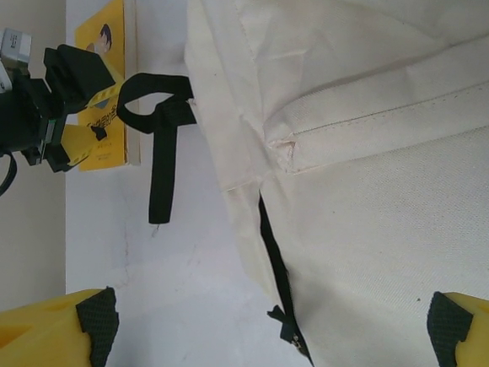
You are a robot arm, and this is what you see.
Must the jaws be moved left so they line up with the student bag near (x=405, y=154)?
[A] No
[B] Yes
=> A
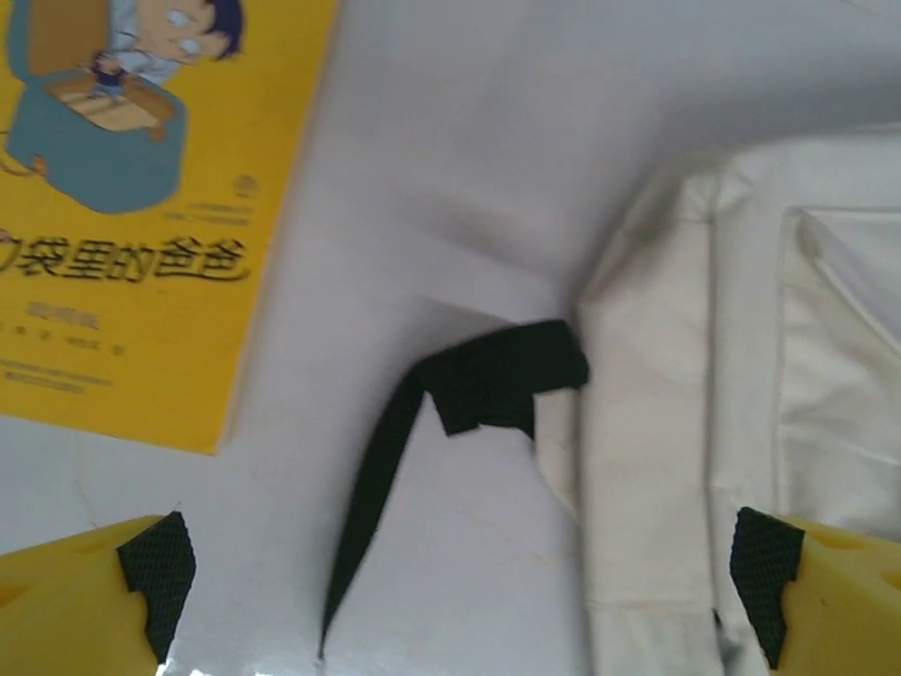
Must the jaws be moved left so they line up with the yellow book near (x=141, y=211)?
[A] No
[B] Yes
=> B
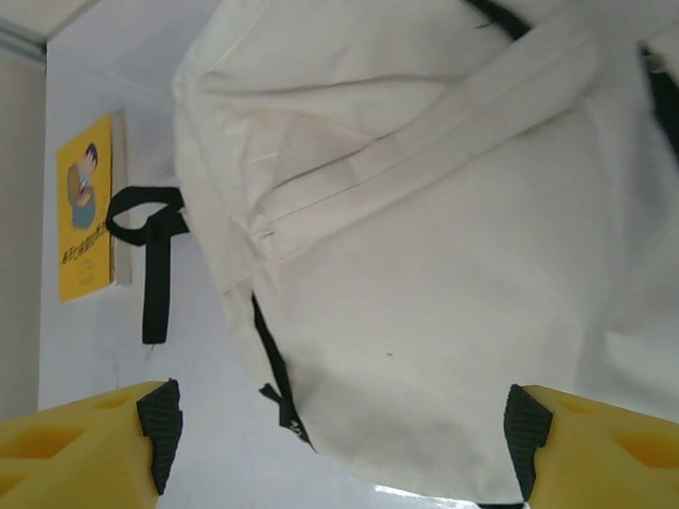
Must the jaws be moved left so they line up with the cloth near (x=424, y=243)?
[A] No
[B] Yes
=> A
